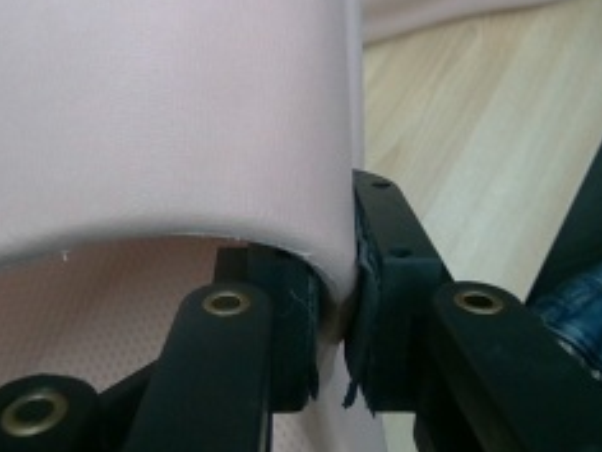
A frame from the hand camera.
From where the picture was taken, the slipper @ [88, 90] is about 8.5 centimetres away.
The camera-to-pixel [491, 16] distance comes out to 39.6 centimetres.
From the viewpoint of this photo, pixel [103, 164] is 8.2 centimetres away.
